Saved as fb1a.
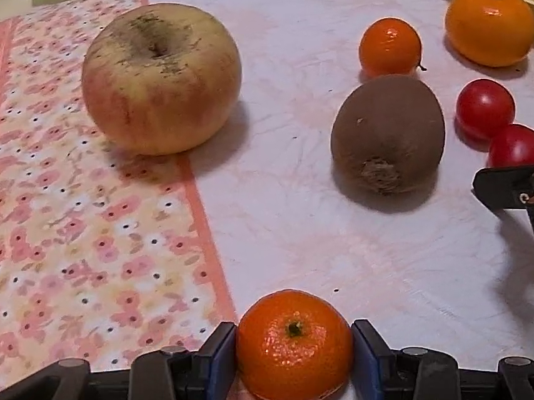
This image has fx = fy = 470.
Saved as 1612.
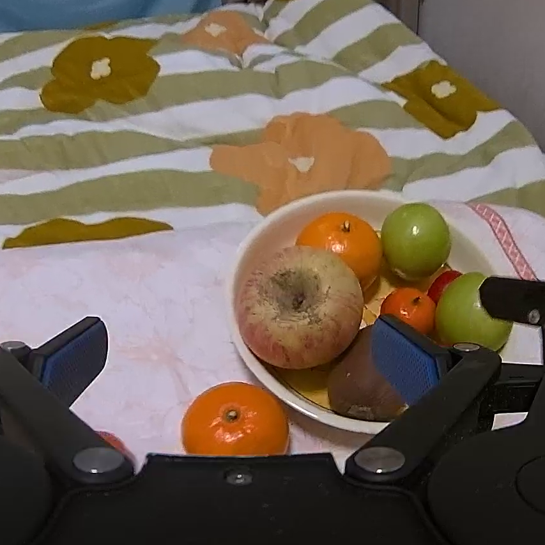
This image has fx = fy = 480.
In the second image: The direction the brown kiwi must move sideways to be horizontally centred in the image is left.
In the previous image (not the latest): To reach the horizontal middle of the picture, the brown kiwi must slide left.
